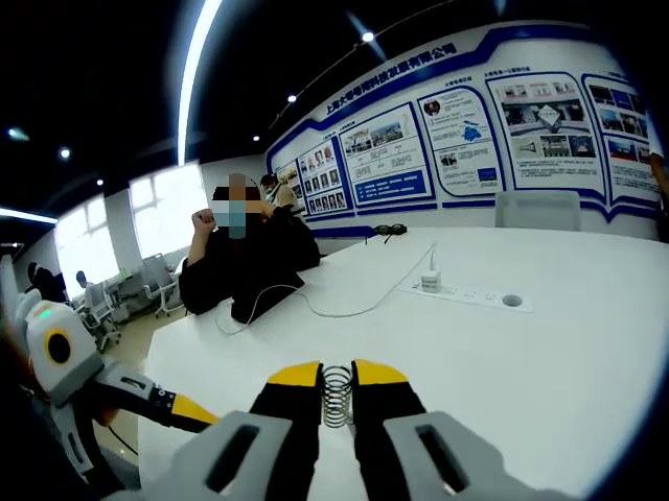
<question>Tell me how far into the scene the point at (391, 186) sits, measured from the camera.</question>
<answer>Roughly 2.39 m.</answer>
<question>Is the point at (415, 216) located more distant from the camera compared to the point at (430, 306)? Write 1 for yes and 0 for no.</question>
<answer>1</answer>
<question>I want to know how far the point at (191, 378) is from the camera.</question>
<answer>Roughly 0.28 m.</answer>
<question>What's the range from the camera to the point at (188, 149)?</question>
<answer>Roughly 3.31 m.</answer>
